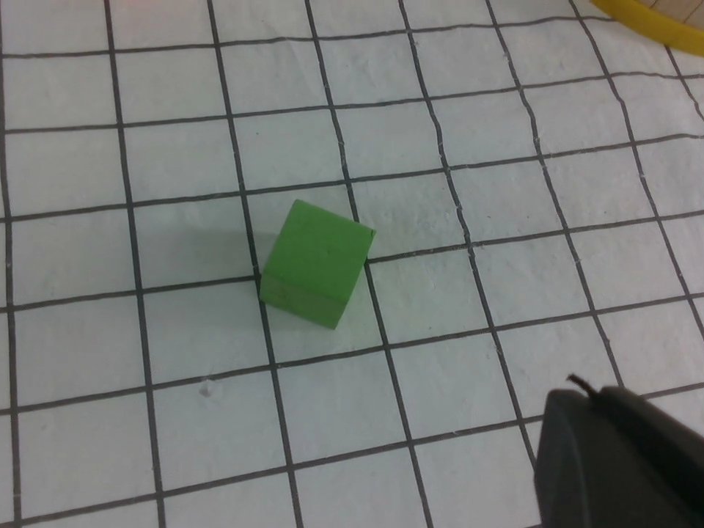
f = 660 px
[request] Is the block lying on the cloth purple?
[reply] No, it's green.
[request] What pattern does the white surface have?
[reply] A grid of dark lines
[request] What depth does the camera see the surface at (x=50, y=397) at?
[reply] 9.8 in.
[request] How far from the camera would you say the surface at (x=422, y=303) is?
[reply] 11.4 in.
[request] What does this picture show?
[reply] A green block sits on a white surface with a dark grid, with part of a yellow-rimmed object at the top right and a dark object, likely part of the gripper, at the bottom right.
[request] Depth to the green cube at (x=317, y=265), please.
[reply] 9.9 in.
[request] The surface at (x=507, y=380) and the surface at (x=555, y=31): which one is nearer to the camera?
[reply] The surface at (x=507, y=380).
